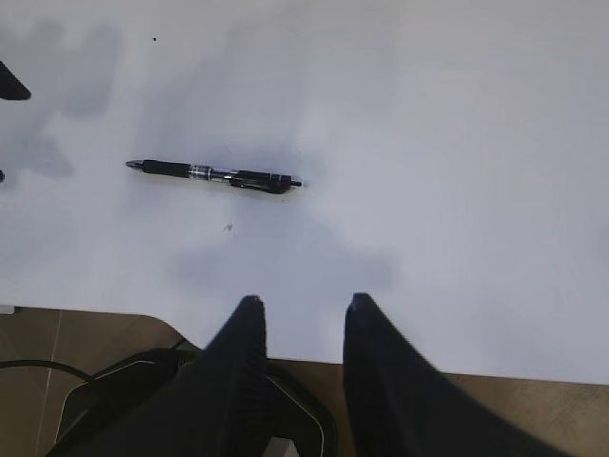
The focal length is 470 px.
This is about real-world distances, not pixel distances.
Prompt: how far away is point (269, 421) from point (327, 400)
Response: about 189 mm

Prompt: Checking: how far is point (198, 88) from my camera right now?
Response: about 408 mm

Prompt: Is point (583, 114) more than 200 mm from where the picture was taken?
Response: yes

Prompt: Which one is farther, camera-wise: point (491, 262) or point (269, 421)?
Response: point (269, 421)

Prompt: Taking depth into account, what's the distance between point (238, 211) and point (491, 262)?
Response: about 199 mm

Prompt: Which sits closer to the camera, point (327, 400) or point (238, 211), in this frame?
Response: point (238, 211)

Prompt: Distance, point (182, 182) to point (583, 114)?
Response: about 328 mm

